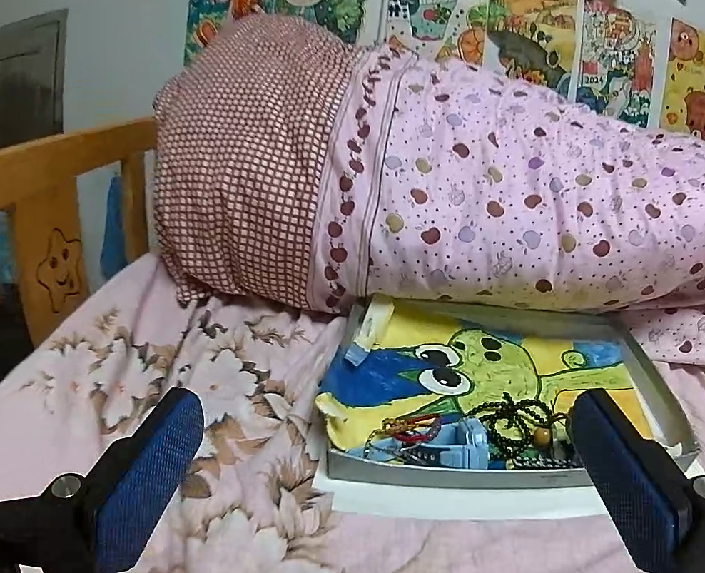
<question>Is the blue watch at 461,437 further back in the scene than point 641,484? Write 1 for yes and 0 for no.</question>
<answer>1</answer>
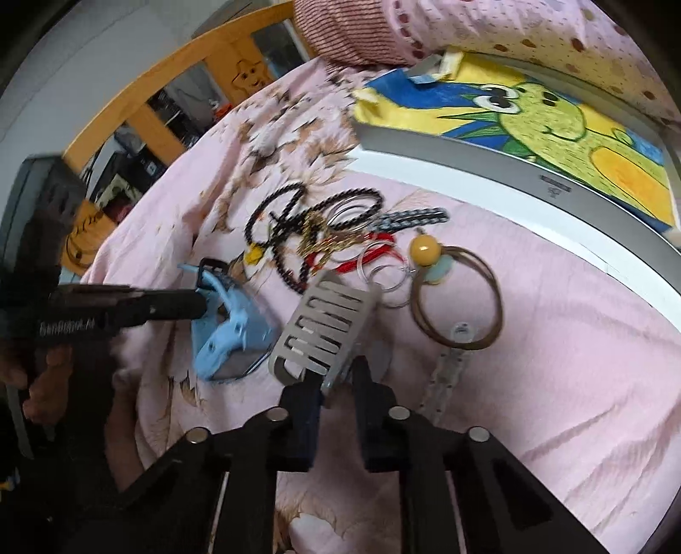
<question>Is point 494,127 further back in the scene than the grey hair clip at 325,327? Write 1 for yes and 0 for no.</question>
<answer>1</answer>
